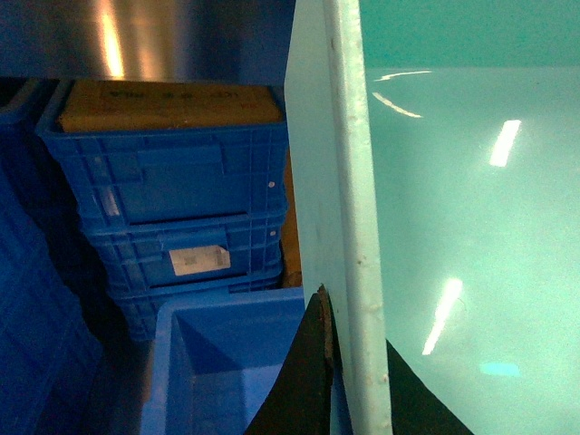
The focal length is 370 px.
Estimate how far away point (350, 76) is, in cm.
5.8
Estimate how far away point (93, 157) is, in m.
0.465
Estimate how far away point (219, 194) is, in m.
0.547
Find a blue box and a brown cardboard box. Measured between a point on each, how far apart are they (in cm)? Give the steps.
Blue box: pixel (151, 176), depth ≈ 50.0 cm
Brown cardboard box: pixel (100, 106), depth ≈ 49.1 cm
Difference in the image plane ≈ 11.4 cm
Depth difference = 50.0 - 49.1 = 0.9 cm
Total distance = √(difference in the image plane² + depth difference²) = √(11.4² + 0.9²) = 11.4 cm
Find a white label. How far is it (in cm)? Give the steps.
Pixel: (206, 258)
Edges: (172, 263), (229, 256)
Size in the image = √((229 - 172)² + (263 - 256)²) = 57 px
True size ≈ 9.4 cm
Distance = focal length × true size / size in the image = 370 × 9.4 / 57 = 61.0 cm
